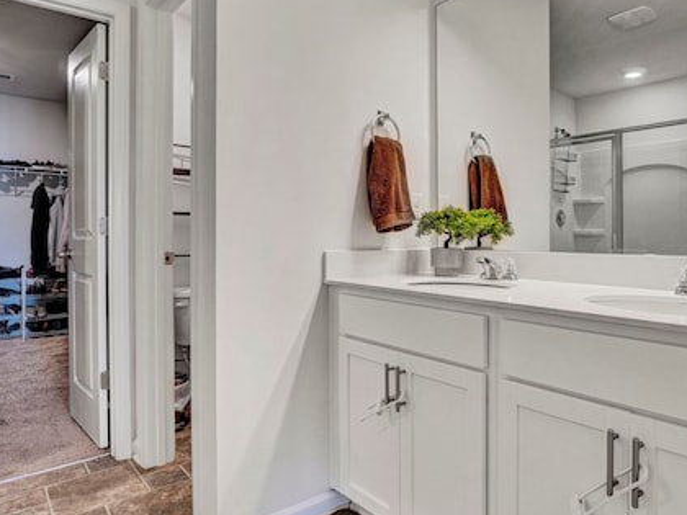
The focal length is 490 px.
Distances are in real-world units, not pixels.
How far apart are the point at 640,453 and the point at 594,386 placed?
150 millimetres

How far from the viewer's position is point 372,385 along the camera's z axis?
168 centimetres

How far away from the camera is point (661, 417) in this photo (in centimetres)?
96

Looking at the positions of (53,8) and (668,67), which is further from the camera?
(53,8)

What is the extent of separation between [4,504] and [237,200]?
5.10ft

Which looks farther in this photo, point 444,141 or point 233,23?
point 444,141

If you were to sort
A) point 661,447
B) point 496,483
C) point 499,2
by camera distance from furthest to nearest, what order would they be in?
point 499,2 → point 496,483 → point 661,447

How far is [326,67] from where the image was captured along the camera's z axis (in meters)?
1.83

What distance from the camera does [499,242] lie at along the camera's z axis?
2.00 meters

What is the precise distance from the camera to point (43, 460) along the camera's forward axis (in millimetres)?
2482

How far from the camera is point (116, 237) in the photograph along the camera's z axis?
2.41 meters

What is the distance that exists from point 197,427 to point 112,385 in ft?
2.94

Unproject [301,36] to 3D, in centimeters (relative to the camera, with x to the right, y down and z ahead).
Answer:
(-15, -80, 177)

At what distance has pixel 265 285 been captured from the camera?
172cm

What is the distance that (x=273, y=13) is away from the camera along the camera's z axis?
1697mm

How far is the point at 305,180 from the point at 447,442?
991 mm

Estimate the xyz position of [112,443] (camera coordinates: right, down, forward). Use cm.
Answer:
(-107, 87, 250)

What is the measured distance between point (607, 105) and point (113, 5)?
221 centimetres

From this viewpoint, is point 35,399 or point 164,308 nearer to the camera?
point 164,308

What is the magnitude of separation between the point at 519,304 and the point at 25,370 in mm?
4049

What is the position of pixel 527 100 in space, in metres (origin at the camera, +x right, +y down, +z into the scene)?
(0.75, -0.64, 1.92)

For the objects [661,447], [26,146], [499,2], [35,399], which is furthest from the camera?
[26,146]

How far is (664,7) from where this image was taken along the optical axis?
57.5 inches
